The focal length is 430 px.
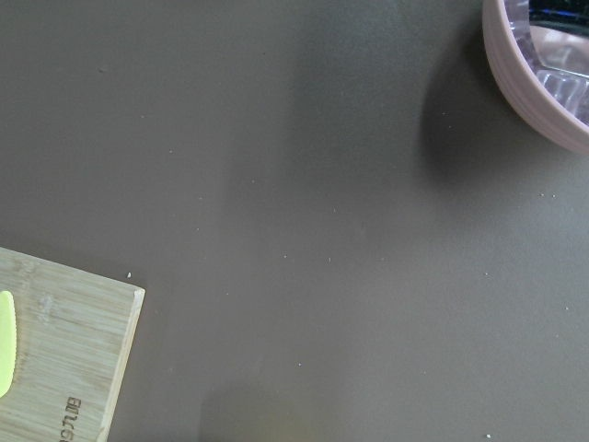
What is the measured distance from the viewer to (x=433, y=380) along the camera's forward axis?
0.998ft

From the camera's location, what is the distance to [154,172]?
0.326 m

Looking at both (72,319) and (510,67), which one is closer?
(510,67)

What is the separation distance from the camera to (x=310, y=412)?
30.9 centimetres

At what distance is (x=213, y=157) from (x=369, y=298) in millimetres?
157

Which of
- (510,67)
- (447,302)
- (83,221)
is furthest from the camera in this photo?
(83,221)

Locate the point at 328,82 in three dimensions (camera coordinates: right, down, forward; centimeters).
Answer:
(2.4, -10.3, 32.0)

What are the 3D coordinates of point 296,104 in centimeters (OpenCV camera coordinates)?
(0.1, -8.7, 32.1)

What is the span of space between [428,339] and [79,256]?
26.8 cm

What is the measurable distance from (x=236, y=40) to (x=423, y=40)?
0.142m

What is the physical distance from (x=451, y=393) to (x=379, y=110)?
211 millimetres

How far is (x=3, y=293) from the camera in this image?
303 mm

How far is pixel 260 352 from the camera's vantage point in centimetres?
31.4

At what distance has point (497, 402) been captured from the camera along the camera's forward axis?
11.82 inches

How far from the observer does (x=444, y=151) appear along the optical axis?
1.023 feet

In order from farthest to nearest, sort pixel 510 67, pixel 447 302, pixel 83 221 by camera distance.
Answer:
pixel 83 221 > pixel 447 302 > pixel 510 67

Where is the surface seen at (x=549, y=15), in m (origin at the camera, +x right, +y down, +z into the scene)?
(0.139, -0.112, 0.232)

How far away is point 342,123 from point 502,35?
0.124 metres

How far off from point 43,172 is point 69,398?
6.73 inches

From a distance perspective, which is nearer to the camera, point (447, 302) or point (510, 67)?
point (510, 67)

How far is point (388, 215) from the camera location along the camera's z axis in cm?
31.2

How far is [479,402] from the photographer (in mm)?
301

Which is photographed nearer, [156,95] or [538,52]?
[538,52]
